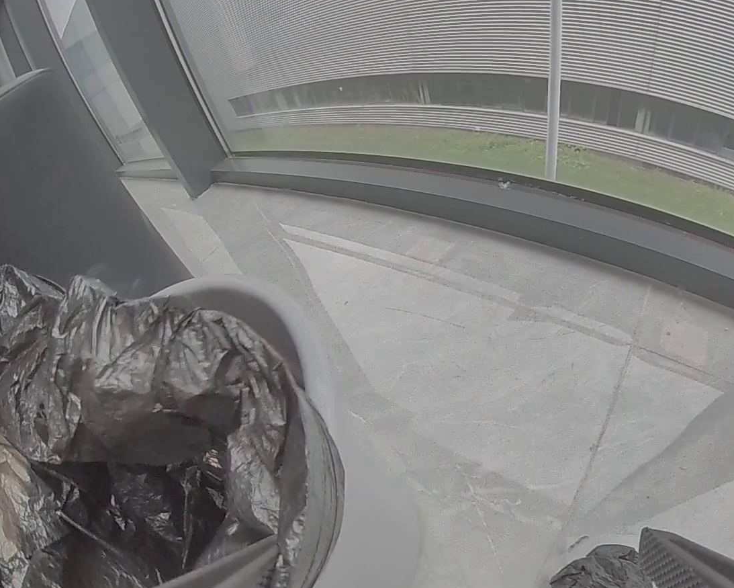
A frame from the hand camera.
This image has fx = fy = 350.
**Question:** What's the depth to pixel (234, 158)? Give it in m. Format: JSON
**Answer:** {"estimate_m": 1.06}

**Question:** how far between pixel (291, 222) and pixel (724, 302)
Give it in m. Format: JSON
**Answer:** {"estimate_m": 0.76}

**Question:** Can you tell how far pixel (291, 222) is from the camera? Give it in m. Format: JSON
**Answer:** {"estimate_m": 0.74}

